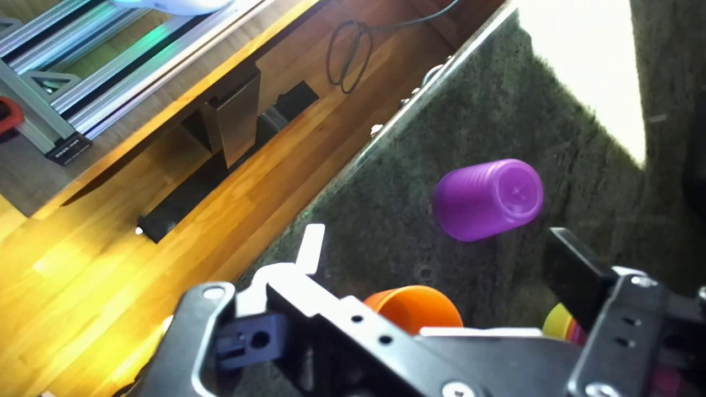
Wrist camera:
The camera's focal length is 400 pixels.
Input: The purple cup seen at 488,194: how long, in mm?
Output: 105
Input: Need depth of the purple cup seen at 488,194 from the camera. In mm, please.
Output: 337
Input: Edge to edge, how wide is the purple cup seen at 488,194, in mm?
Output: 64
